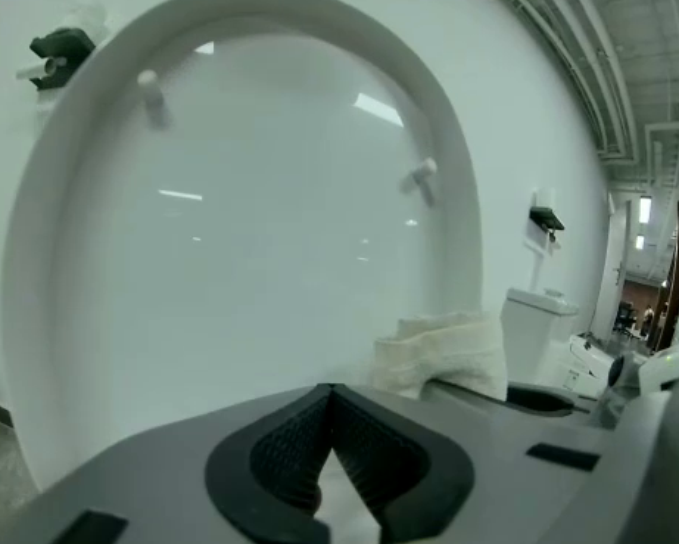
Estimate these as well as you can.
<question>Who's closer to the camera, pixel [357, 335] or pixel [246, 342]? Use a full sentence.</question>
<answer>Between pixel [357, 335] and pixel [246, 342], the one more in the foreground is pixel [246, 342].</answer>
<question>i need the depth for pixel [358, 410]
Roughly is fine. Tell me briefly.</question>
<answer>The camera is separated from pixel [358, 410] by 0.08m.</answer>
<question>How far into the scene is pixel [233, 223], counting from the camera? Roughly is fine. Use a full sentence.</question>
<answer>From the look of it, pixel [233, 223] is 0.15m from the camera.</answer>
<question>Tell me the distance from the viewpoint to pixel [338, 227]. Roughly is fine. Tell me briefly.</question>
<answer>Pixel [338, 227] lies at roughly 0.19m from the camera.</answer>
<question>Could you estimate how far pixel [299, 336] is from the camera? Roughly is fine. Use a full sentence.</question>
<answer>From the look of it, pixel [299, 336] is 0.18m from the camera.</answer>
